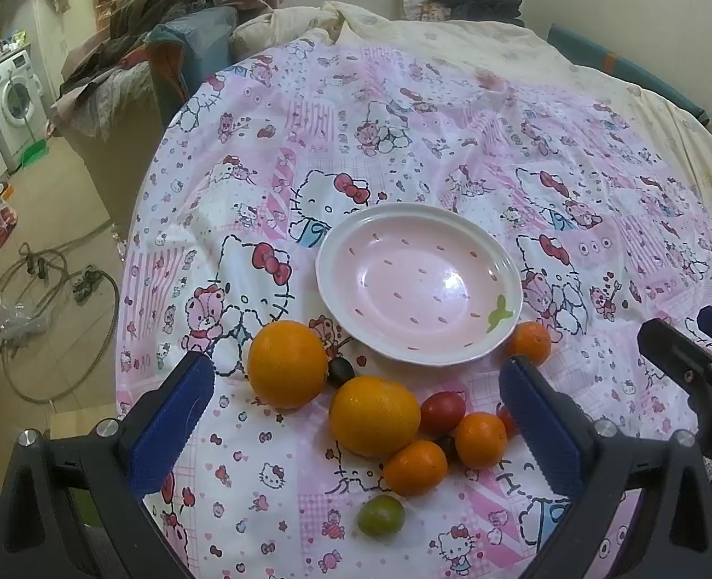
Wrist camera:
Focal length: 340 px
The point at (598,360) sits 26.3 cm from the camera.
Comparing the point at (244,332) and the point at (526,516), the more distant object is the point at (244,332).
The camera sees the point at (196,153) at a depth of 38.9 cm.
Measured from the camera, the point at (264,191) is 36.8 cm away.
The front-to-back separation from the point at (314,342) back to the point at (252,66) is 22.3 cm.
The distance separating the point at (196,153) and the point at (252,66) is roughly 20.9 cm.
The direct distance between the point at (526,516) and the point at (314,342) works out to 20.4 cm.
